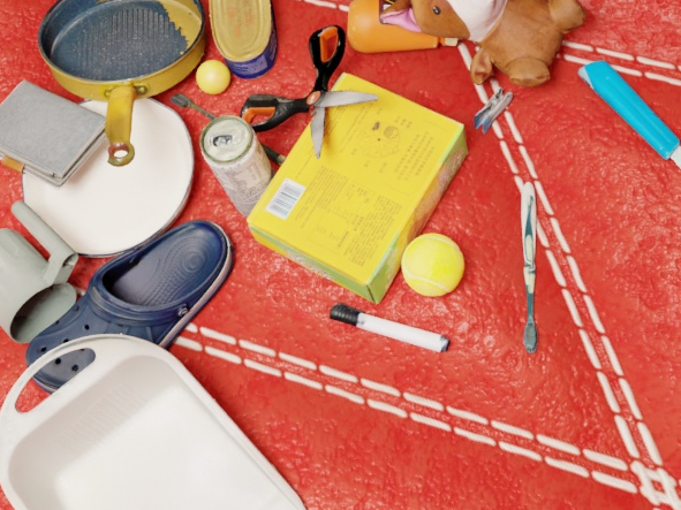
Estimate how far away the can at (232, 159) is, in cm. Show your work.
Opposite edges: (210, 120), (260, 197)
Physical size parallel to the image plane ≈ 9.8 cm
Size in pixels = √((260 − 210)² + (197 − 120)²) = 92 px
Focal length ≈ 1060 px
Distance = focal length × physical size ÷ size in pixels = 1060 × 9.8 ÷ 92 = 112.9 cm
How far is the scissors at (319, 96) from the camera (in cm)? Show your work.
Opposite edges: (249, 126), (344, 32)
Physical size parallel to the image plane ≈ 14.7 cm
Size in pixels = √((344 − 249)² + (126 − 32)²) = 134 px
Distance = focal length × physical size ÷ size in pixels = 1060 × 14.7 ÷ 134 = 116.3 cm
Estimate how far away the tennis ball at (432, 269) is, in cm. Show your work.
Opposite edges: (400, 265), (465, 265)
Physical size parallel to the image plane ≈ 6.8 cm
Size in pixels = 465 − 400 = 65 px
Distance = focal length × physical size ÷ size in pixels = 1060 × 6.8 ÷ 65 = 110.9 cm
